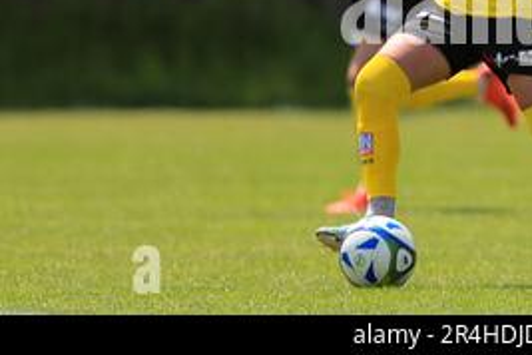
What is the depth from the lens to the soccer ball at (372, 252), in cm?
1703.1
